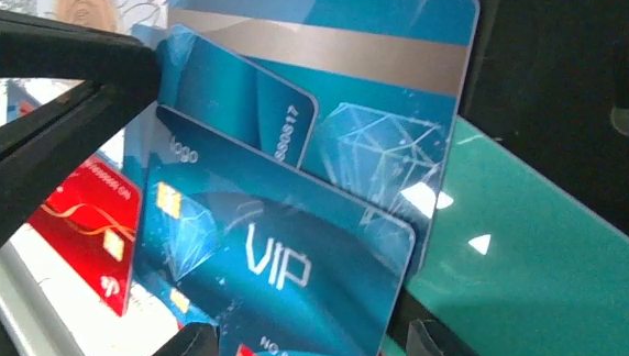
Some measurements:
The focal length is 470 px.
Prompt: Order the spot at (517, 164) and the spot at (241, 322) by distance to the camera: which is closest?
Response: The nearer one is the spot at (517, 164).

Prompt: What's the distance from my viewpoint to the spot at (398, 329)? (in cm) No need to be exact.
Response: Approximately 10 centimeters.

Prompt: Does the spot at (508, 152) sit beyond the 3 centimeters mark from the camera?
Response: yep

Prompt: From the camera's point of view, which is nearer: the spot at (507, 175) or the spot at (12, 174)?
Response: The spot at (507, 175) is nearer the lens.

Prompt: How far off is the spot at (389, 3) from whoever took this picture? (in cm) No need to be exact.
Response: 9 centimeters or so.

